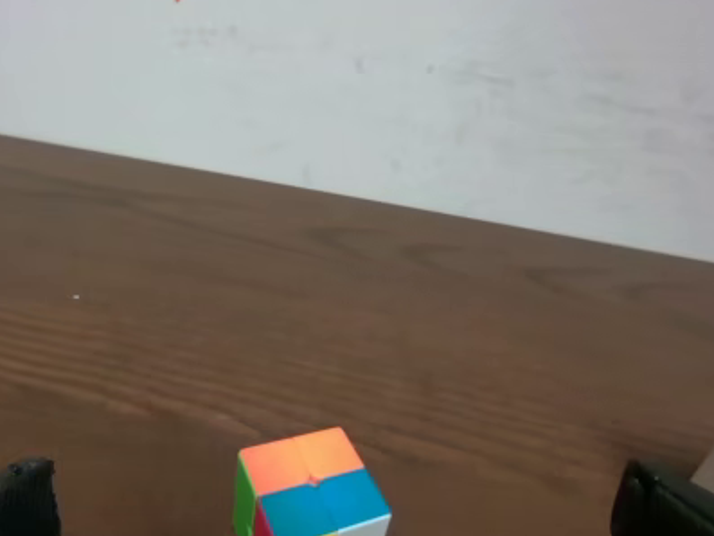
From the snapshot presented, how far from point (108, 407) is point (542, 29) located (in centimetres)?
46.6

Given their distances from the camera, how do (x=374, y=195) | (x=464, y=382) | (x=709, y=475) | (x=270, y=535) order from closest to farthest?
(x=270, y=535)
(x=709, y=475)
(x=464, y=382)
(x=374, y=195)

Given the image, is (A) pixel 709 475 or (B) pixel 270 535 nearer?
(B) pixel 270 535

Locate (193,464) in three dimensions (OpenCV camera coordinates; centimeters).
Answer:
(-8.3, 10.0, 29.0)

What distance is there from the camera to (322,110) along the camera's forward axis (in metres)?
0.57

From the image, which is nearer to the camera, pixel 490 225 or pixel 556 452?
pixel 556 452

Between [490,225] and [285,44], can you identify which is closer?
[285,44]

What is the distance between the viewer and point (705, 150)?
575mm

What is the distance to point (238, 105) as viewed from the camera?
569 millimetres

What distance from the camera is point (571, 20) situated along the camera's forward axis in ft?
1.71

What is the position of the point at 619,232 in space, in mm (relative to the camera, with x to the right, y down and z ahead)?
(272, -36, 622)

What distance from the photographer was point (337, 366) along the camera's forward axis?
37.9 cm

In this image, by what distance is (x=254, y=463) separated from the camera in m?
0.24

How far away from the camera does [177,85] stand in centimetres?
56.2

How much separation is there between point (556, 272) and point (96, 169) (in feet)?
1.49

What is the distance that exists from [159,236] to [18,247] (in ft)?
0.34

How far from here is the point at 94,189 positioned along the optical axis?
0.53 metres

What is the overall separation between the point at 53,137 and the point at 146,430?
1.374 ft

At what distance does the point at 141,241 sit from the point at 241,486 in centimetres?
28.2

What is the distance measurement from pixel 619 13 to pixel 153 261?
44.5 cm

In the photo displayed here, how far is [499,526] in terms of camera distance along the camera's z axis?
11.66 inches

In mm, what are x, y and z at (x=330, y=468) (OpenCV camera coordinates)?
(-12, 84, 242)

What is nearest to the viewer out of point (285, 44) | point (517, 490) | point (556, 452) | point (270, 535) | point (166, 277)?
point (270, 535)
